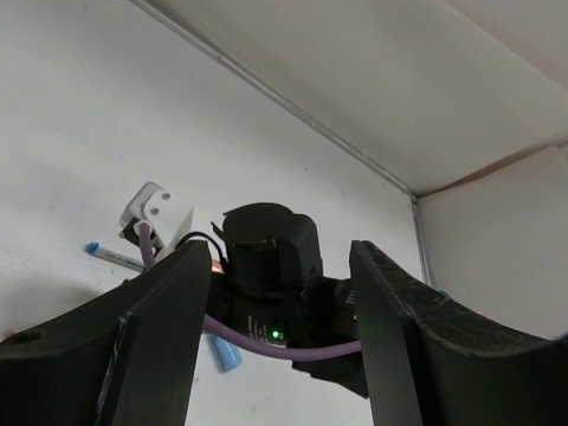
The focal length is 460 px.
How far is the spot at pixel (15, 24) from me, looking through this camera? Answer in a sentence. The camera is 54.0 centimetres from the spot at pixel (15, 24).
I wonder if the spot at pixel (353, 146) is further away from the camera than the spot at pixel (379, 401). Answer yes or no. Yes
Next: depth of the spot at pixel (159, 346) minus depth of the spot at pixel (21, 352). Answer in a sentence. The gap is 3.5 centimetres.
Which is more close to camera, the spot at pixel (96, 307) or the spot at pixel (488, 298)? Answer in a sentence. That would be the spot at pixel (96, 307).
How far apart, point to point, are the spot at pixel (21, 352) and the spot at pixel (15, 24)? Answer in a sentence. They're about 60.2 centimetres apart.
